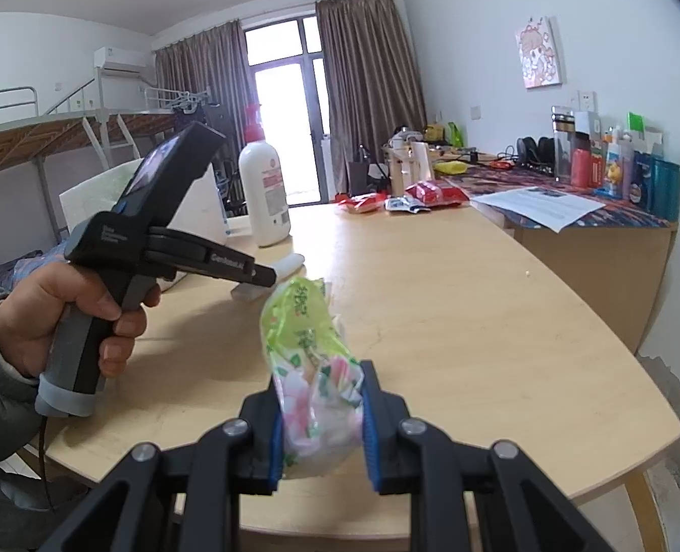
Input: How much distance separates the camera from point (276, 27) (millimeters)?
Output: 2981 mm
Input: How much distance separates the camera from point (138, 197) (millimeters)?
Output: 157 mm
Input: How much distance separates the camera from point (556, 179) (millimeters)?
Output: 755 mm
Input: How much distance separates the camera from point (204, 502) (millimeters)?
Output: 46 mm
Input: How much distance separates the camera from point (337, 137) (millimeters)?
Output: 3428 mm
Input: How much distance separates the camera from point (451, 462) (millimeters)?
Output: 60 mm
Input: Say the depth of point (479, 412). Measure in millimeters.
Output: 142 mm
